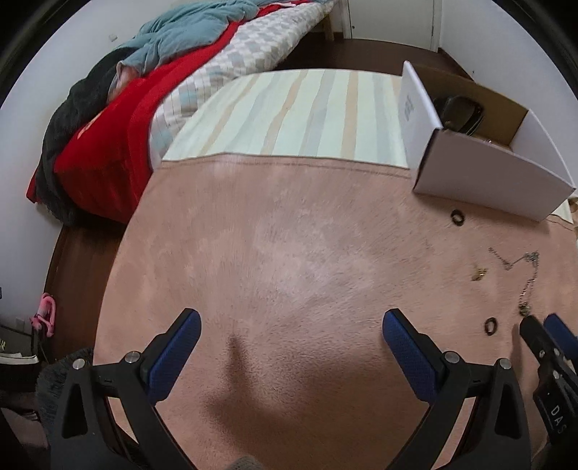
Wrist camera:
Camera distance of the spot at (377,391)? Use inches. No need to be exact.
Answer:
Approximately 5 inches
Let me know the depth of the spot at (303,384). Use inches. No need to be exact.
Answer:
Approximately 5 inches
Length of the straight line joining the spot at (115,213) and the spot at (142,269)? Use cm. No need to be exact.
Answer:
Approximately 45 centimetres
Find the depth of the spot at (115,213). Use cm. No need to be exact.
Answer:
Approximately 46 centimetres
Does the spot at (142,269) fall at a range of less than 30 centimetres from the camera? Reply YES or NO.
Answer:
YES
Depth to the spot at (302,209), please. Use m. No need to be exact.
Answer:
Approximately 0.18 metres
